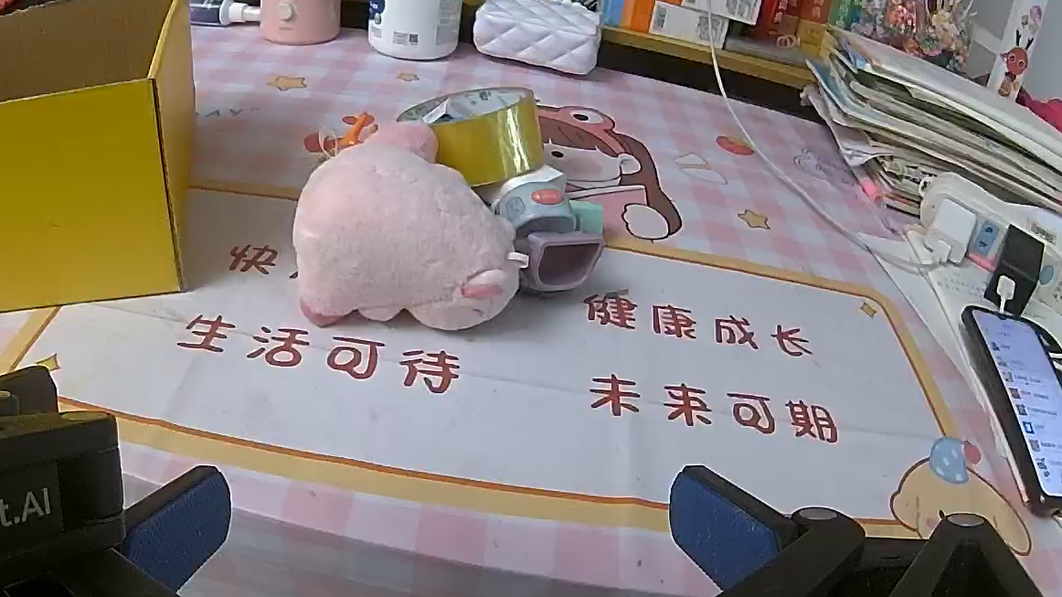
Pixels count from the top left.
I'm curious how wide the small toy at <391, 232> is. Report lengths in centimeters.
10.0
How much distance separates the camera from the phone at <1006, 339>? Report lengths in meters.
0.347
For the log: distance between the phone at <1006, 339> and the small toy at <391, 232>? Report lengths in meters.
0.410
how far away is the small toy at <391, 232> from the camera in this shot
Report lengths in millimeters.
300
